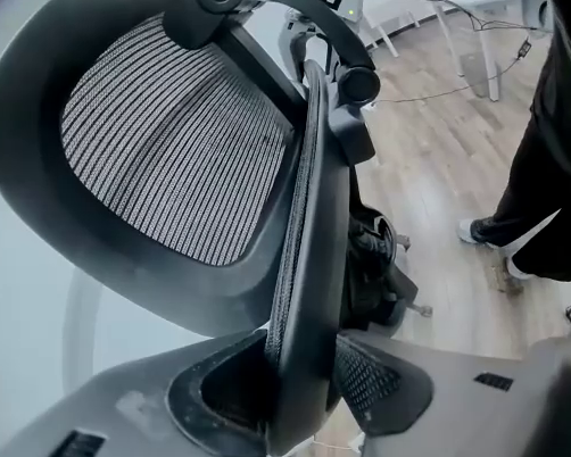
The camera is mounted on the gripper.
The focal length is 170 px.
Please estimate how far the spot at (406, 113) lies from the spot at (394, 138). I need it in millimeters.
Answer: 307 millimeters.
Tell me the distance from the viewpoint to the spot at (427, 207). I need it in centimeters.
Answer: 82.6 centimeters.
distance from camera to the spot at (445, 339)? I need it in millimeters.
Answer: 511 millimeters.
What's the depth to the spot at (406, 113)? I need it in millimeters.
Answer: 1135 millimeters.
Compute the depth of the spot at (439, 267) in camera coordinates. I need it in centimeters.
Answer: 67.1 centimeters.
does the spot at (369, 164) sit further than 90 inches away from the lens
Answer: Nope.
